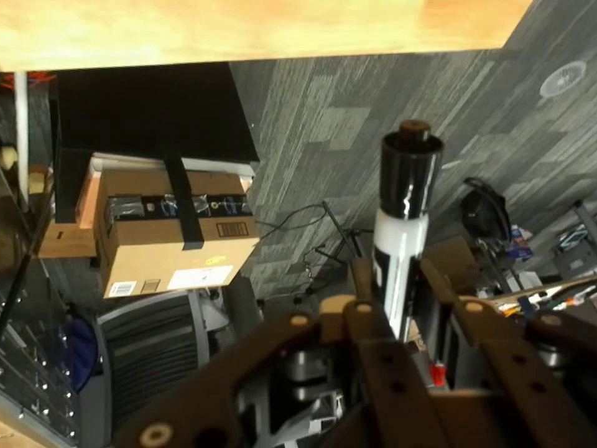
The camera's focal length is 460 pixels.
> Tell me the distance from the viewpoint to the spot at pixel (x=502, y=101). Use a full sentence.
From the viewpoint of this photo, the spot at pixel (x=502, y=101) is 2.27 m away.
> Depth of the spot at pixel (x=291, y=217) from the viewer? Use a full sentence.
From the viewpoint of this photo, the spot at pixel (x=291, y=217) is 2.66 m away.
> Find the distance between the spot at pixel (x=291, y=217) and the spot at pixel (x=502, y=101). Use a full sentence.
The direct distance between the spot at pixel (x=291, y=217) and the spot at pixel (x=502, y=101) works out to 1.27 m.
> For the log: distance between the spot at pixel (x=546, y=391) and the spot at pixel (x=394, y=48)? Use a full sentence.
The distance of the spot at pixel (x=546, y=391) from the spot at pixel (x=394, y=48) is about 0.50 m.
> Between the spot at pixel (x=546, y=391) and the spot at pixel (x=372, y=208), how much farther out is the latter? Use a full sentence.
In this image, the spot at pixel (x=372, y=208) is behind the spot at pixel (x=546, y=391) by roughly 2.78 m.
